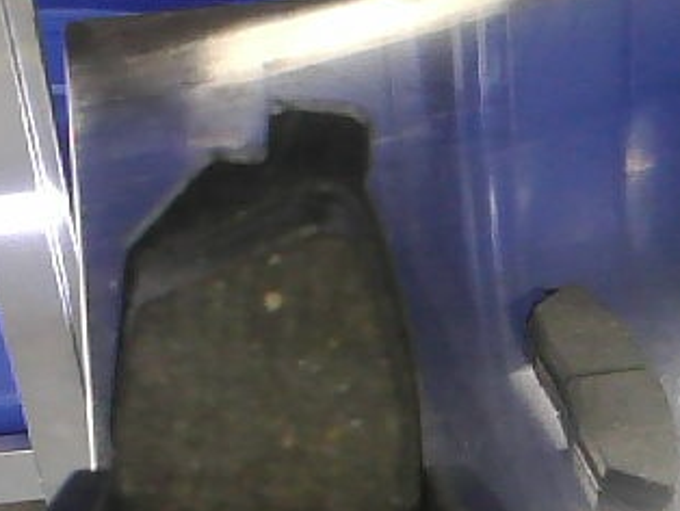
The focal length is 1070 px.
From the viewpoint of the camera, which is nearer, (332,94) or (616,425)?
(616,425)

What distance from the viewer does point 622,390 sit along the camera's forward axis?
398 mm

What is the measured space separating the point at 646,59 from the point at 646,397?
26.2 centimetres

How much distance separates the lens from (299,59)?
588 mm

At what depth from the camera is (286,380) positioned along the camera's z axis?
106 mm

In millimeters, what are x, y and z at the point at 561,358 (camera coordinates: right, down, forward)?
(84, 39, 412)

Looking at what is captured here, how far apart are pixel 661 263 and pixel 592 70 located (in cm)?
15.8

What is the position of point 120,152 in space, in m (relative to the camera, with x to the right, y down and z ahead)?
(-0.108, -0.050, 0.519)

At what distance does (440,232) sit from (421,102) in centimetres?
10.6

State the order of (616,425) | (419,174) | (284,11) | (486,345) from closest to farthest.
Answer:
(616,425)
(486,345)
(419,174)
(284,11)

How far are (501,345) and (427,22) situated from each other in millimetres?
260

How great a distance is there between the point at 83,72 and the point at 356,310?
49.9 cm

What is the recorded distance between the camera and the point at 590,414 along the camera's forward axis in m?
0.390

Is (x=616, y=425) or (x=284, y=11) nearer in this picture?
(x=616, y=425)

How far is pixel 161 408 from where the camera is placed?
106 mm

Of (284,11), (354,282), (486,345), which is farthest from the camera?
(284,11)

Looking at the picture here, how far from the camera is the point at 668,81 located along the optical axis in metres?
0.579

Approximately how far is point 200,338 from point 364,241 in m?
0.019

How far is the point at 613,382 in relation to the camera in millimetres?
402

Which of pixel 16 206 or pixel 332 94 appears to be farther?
pixel 16 206

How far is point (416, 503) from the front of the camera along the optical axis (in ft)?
0.357

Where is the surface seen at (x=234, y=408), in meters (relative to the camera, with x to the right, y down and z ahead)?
(-0.011, 0.015, 0.106)

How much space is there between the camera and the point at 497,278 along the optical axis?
1.490 feet
